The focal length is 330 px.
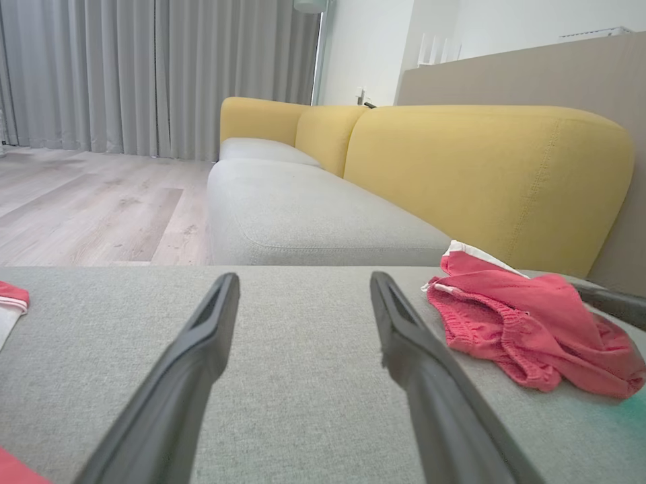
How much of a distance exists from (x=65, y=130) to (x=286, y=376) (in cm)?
395.0

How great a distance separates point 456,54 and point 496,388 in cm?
207.8

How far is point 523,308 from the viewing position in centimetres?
30.1

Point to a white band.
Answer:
(474, 254)

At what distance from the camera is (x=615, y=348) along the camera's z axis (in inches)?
11.04

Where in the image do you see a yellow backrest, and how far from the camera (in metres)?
(477, 169), 0.875 metres

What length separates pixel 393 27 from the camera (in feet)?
6.478

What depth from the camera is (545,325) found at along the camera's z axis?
29.4 centimetres

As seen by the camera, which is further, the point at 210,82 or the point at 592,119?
the point at 210,82

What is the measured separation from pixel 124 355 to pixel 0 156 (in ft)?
11.068

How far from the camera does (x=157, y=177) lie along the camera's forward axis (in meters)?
2.537

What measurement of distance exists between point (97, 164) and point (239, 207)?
8.500ft

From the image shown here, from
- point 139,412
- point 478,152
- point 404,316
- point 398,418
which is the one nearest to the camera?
point 139,412

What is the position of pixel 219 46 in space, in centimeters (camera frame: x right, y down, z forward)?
(-103.2, -194.7, 324.2)

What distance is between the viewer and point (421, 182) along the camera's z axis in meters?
1.099

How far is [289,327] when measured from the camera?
310 millimetres

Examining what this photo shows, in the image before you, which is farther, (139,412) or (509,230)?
(509,230)

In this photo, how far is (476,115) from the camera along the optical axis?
94.0cm

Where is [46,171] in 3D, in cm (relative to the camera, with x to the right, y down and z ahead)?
(-199.8, -51.7, 222.0)
